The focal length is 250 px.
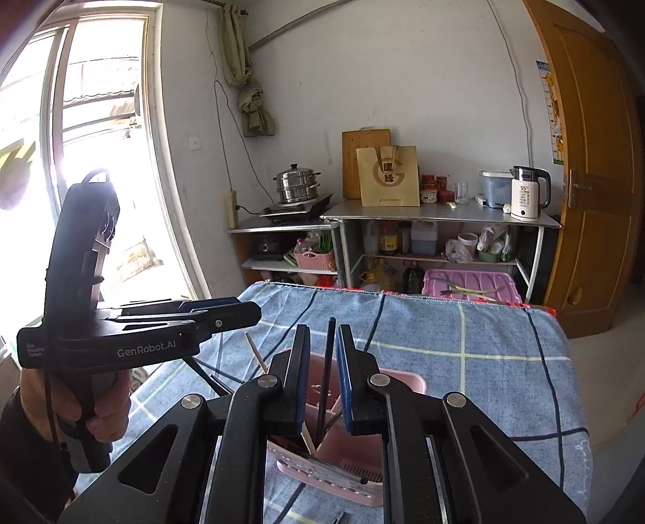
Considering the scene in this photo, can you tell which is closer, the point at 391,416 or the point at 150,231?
the point at 391,416

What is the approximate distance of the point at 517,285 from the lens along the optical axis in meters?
1.056

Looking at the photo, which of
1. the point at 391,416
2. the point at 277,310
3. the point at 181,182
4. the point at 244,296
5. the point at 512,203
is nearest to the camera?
the point at 391,416

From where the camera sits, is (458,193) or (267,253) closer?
(458,193)

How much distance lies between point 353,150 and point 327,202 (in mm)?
369

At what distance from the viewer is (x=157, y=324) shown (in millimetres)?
110

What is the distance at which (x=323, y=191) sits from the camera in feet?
5.304

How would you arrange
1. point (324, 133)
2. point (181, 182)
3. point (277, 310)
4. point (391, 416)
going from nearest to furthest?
1. point (391, 416)
2. point (277, 310)
3. point (181, 182)
4. point (324, 133)

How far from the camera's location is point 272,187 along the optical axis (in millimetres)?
1745

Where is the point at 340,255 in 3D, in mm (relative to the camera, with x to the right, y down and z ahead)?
(104, -77, 1280)

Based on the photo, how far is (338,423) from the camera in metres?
0.190

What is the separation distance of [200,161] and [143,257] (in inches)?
117.51

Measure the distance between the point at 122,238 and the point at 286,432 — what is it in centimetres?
414.1

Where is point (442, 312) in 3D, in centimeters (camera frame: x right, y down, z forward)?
(24.0, 8.1, 44.2)

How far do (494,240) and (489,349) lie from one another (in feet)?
3.669

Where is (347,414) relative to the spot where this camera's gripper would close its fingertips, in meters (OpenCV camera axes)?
(0.007, 0.009, -0.060)

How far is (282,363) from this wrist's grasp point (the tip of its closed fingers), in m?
0.042

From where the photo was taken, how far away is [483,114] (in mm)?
974

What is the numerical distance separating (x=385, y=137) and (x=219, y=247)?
119.5cm

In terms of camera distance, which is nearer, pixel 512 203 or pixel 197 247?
pixel 512 203

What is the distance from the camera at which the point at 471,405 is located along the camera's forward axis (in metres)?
0.059

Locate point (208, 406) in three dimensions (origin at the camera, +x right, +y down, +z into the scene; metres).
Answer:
(-0.038, 0.046, 0.068)

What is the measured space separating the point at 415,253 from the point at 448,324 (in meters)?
1.078

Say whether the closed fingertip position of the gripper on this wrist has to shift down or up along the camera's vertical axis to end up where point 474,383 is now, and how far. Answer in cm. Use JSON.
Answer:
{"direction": "down", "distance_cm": 13.0}

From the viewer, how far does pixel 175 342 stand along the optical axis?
102 mm

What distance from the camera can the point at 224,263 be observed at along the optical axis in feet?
4.829

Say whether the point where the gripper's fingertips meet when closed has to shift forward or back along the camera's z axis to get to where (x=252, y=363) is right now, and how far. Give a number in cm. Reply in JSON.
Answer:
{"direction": "forward", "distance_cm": 28.1}
